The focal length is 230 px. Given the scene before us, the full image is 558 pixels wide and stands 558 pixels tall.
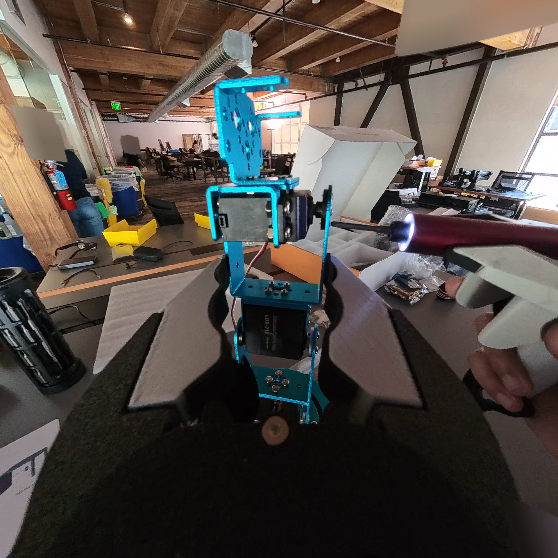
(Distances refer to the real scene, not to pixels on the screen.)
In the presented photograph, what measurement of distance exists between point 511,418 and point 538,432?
0.200 m

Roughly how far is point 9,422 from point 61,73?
23.772ft

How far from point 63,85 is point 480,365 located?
7.244 m

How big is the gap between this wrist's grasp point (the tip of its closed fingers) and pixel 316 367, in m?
0.274

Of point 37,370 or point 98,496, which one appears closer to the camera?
point 98,496

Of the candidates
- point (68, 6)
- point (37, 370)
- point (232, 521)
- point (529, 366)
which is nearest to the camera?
point (232, 521)

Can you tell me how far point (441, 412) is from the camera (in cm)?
5.9

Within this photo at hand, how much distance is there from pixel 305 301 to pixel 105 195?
3548mm

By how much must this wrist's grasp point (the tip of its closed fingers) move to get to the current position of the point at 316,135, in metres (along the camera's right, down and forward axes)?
(0.070, -0.258, 0.290)

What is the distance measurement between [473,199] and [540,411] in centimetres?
310.3

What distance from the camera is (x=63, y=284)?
1102mm

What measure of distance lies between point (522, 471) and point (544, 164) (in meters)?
6.763

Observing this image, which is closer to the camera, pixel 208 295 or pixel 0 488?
pixel 208 295

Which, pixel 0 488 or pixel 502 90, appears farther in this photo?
pixel 502 90

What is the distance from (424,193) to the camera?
8.969 ft

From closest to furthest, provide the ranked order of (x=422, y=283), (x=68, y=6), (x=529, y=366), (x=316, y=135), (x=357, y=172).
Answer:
(x=529, y=366) → (x=316, y=135) → (x=422, y=283) → (x=357, y=172) → (x=68, y=6)

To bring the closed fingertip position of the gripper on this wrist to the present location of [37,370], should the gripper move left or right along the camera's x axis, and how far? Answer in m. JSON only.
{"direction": "left", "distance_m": 0.329}

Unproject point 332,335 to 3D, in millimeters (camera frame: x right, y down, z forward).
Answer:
(18, 19, 80)

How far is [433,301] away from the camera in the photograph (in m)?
0.536

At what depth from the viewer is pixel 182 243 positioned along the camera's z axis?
5.050 ft

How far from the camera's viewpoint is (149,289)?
1.872 feet

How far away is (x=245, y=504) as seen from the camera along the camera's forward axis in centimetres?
4.1

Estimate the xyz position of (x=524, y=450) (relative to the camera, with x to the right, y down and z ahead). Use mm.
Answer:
(292, 204, 278)

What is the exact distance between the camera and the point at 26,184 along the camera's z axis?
180.2 centimetres

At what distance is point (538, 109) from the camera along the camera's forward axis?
13.934 feet

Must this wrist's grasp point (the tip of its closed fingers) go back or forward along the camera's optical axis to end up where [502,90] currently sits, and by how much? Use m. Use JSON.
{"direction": "forward", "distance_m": 4.374}

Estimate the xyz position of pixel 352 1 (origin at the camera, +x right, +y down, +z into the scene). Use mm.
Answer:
(1132, -4262, 3597)
